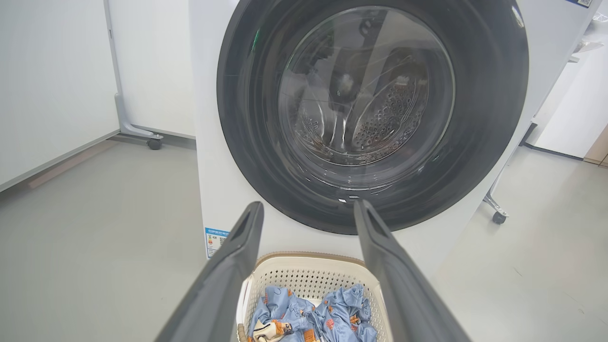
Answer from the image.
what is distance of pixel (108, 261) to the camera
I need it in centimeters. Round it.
About 47 cm from the camera.

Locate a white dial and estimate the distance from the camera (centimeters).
I don't see a white dial.

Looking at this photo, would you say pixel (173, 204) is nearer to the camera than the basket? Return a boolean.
false

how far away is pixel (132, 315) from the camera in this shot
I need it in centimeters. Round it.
The depth is 39 cm.

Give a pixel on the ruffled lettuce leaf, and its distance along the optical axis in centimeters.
I can't find the ruffled lettuce leaf in this picture.

